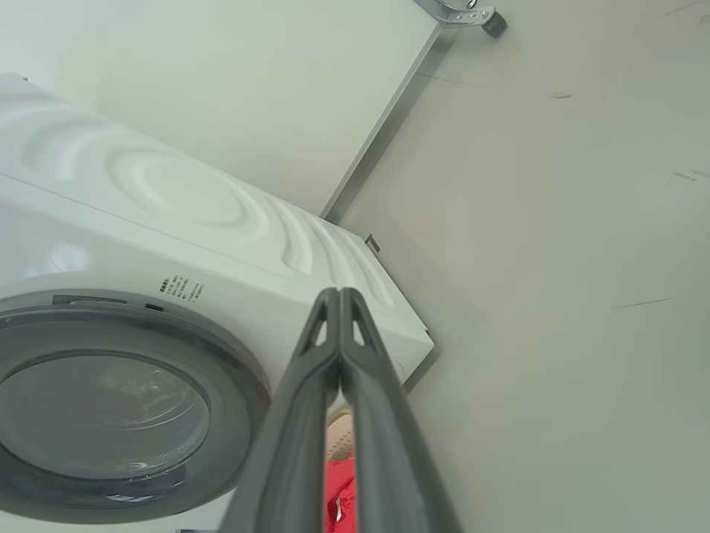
What's the distance from my viewpoint to the spot at pixel (149, 41)?
(a) 0.37m (b) 0.78m
Answer:
(b)
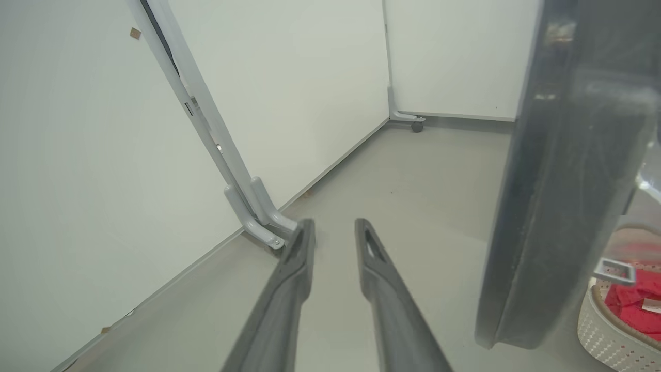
What's the distance from my viewpoint to the slanted grey stand leg located at (242, 206)?
(a) 0.40m (b) 0.58m (c) 0.85m (d) 1.23m
Answer:
(c)
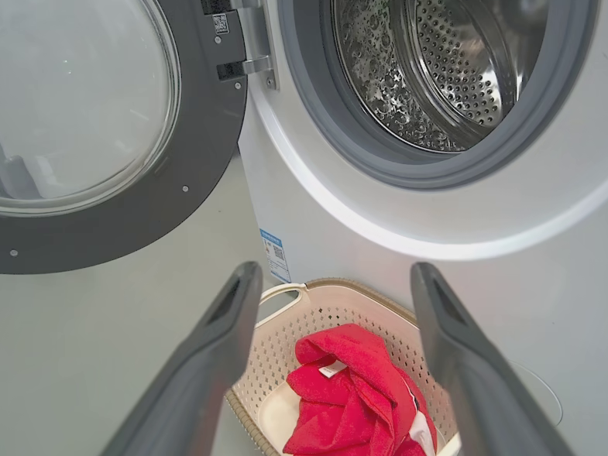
What's the distance from my viewpoint to the spot at pixel (126, 322)?
(a) 0.77m (b) 0.53m
Answer:
(a)
